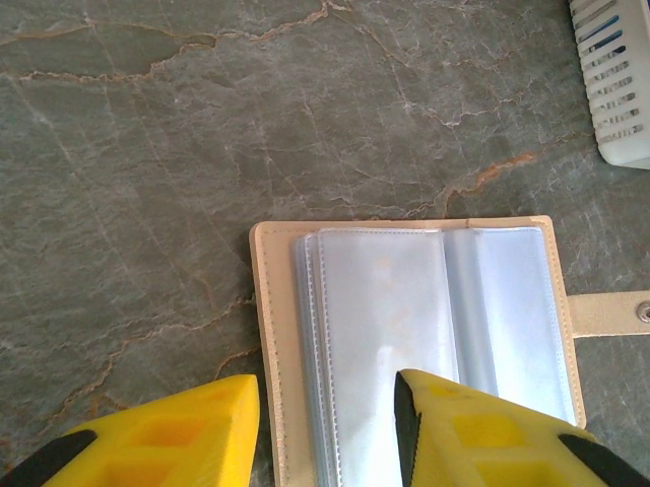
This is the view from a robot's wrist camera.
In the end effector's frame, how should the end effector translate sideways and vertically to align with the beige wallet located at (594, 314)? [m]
right by 0.136 m; down by 0.047 m
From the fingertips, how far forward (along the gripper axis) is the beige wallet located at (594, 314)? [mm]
about 98 mm
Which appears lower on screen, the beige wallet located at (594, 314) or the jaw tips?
the jaw tips
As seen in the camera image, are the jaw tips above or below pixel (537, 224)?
below
